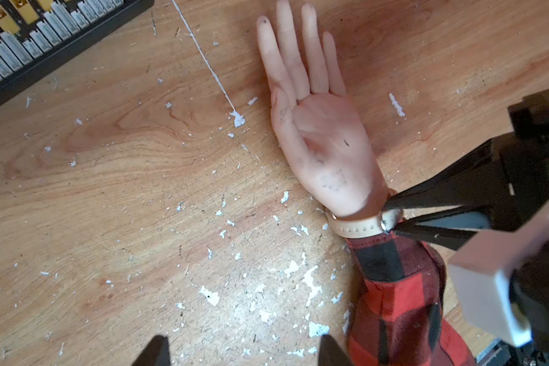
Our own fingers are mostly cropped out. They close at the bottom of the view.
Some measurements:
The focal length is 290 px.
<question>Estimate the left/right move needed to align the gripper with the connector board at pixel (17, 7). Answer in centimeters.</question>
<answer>Left by 13.9 centimeters.</answer>
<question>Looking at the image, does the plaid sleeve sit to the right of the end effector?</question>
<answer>Yes.</answer>
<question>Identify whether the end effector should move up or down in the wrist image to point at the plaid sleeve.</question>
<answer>Down.</answer>
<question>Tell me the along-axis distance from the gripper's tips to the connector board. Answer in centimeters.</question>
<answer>14.2 centimeters.</answer>
